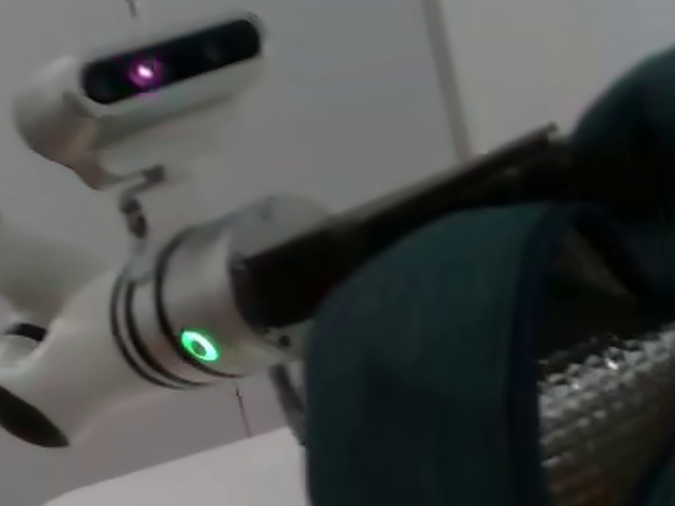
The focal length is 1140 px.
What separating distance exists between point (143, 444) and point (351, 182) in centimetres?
43.7

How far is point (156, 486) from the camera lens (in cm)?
73.0

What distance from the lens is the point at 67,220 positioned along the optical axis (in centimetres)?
142.5

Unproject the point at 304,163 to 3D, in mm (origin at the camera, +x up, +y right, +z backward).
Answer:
(114, -42, -1457)

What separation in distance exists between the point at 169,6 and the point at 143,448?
0.568 meters

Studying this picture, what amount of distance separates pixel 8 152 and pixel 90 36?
17.4 centimetres

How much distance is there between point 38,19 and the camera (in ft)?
4.560

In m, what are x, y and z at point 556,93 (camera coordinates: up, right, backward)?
(0.161, 0.222, -1.167)

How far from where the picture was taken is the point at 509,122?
1312 mm

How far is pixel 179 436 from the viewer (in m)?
1.501

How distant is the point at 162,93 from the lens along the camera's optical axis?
41.2cm

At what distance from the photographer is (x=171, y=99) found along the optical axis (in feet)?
1.368

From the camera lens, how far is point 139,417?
1.489 meters

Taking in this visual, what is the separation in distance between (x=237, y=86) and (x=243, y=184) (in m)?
1.013

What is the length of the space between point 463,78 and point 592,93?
34.8cm

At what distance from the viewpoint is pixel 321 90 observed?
144.8 cm

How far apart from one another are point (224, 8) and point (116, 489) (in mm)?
815

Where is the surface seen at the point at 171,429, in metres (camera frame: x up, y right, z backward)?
(-0.231, -0.217, -1.498)
